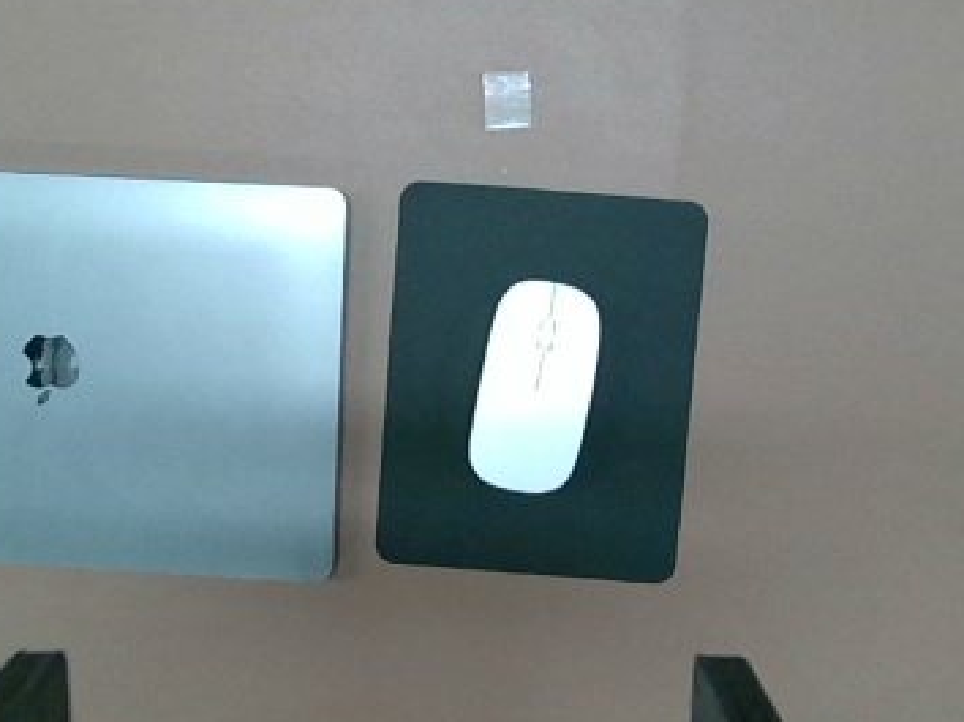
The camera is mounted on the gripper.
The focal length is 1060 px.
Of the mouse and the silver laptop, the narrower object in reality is the mouse.
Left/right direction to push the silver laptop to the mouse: right.
